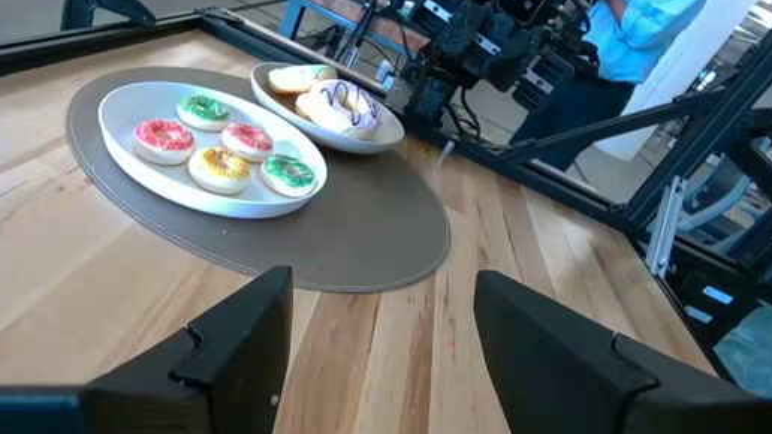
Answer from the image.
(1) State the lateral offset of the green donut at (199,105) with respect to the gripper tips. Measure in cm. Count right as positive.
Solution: -16.0
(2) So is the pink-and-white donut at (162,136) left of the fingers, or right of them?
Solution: left
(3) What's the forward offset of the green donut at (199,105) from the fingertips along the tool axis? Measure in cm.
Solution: 38.5
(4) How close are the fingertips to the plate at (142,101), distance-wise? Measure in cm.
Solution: 41.4
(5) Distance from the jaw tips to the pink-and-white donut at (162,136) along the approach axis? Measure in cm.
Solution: 30.1
